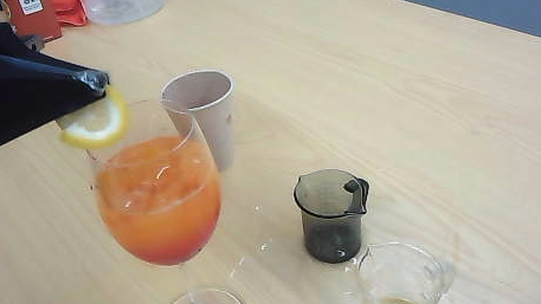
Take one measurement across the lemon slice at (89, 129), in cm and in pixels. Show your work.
Actual span ~ 4.2 cm
Edge pixels: (69, 144), (126, 104)
Span in pixels = sqrt((126 - 69)**2 + (144 - 104)**2) = 70 px
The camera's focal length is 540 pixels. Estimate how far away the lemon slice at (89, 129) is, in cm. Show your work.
Depth = focal length * actual span / span in pixels = 540 * 4.2 / 70 = 32.4 cm
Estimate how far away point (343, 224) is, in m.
0.437
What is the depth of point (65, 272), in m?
0.498
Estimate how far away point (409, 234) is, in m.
0.480
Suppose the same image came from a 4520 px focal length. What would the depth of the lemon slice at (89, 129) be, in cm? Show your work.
Depth = focal length * actual span / span in pixels = 4520 * 4.2 / 70 = 271.2 cm
